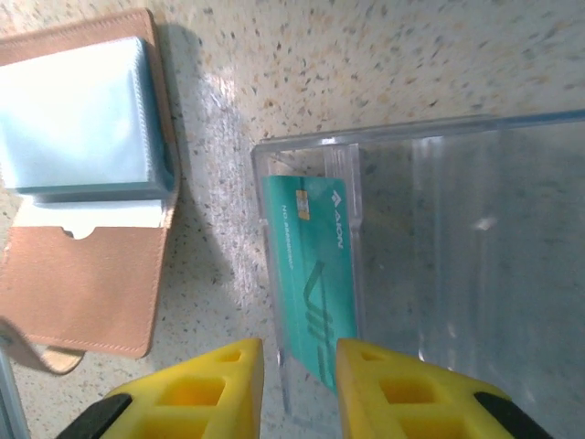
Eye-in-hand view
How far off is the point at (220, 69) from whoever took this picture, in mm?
Around 157 mm.

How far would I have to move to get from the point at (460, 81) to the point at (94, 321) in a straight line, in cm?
That's roughly 18.6 cm.

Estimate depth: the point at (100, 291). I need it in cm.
Around 16.8 cm.

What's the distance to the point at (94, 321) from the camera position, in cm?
It's 16.5 cm away.

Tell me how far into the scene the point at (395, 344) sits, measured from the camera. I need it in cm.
It's 16.4 cm away.

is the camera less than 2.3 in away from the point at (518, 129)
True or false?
False

